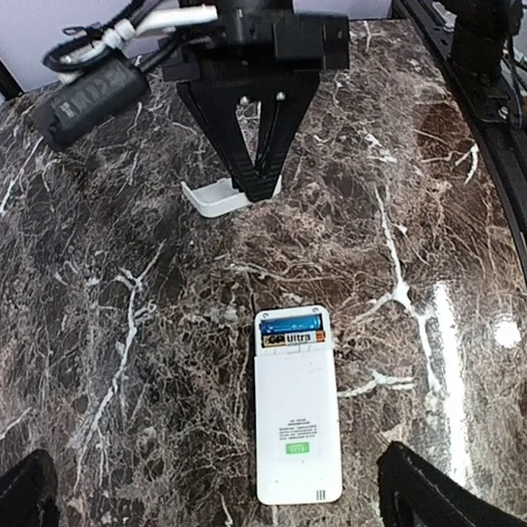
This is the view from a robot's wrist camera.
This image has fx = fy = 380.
| fingertips to the blue battery along approach axis (metres) | 0.162 |
| sideways move to the blue battery (metres; count right as positive) | 0.065 |
| remaining stroke from the jaw tips to the green sticker (metres) | 0.094 |
| the green sticker lateral offset from jaws (metres; use signs: + is right) | 0.054 |
